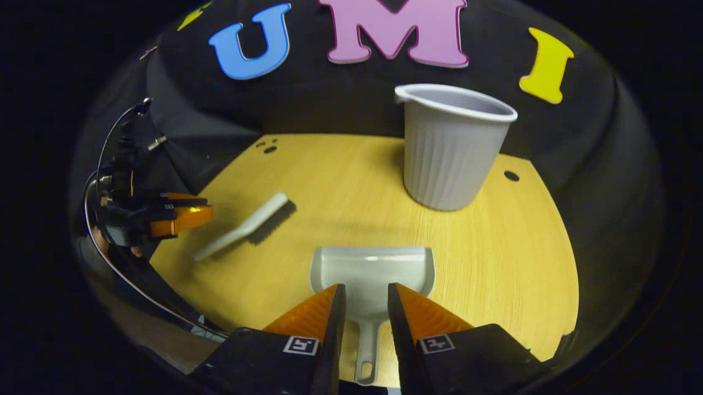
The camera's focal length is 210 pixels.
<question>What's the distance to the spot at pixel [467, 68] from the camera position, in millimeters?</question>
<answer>About 324 mm.</answer>
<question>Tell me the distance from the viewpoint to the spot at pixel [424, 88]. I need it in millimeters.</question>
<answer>Approximately 351 mm.</answer>
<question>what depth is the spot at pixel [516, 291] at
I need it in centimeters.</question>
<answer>Its depth is about 20.8 cm.</answer>
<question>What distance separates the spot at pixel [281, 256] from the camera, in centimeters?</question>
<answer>I'd estimate 32.9 cm.</answer>
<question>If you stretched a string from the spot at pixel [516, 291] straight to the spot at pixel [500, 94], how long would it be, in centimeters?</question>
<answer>Around 51.6 cm.</answer>
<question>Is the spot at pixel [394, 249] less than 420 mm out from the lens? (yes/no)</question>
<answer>Yes.</answer>
